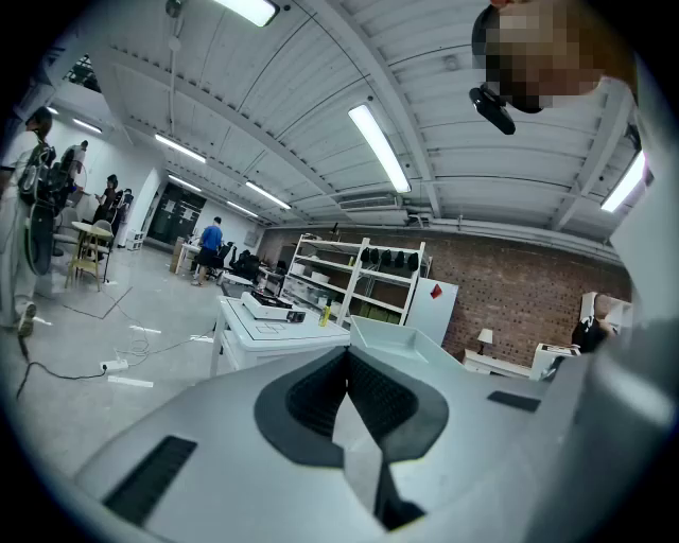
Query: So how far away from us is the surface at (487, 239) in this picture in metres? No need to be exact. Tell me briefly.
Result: 2.1 meters or so.
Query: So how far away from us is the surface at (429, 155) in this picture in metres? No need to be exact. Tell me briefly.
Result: 1.6 meters or so.
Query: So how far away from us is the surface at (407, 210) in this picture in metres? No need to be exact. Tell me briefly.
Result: 2.7 meters or so.
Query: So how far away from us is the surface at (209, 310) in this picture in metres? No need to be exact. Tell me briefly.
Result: 2.3 meters or so.
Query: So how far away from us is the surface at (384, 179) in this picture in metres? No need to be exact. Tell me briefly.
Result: 2.5 meters or so.
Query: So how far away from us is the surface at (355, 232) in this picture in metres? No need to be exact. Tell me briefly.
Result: 3.9 meters or so.
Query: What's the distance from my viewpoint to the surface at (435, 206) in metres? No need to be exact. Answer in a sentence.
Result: It's about 2.3 meters away.
